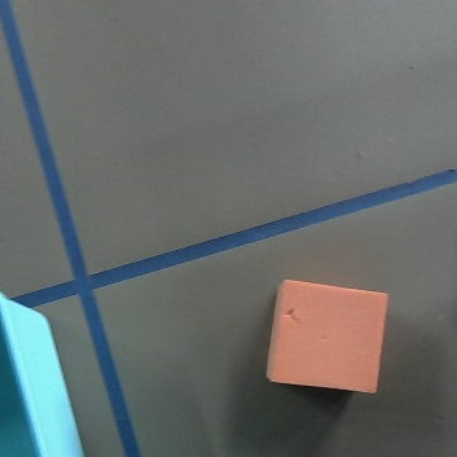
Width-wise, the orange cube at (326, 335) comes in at 2.5 in.
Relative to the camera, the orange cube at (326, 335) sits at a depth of 13.9 in.
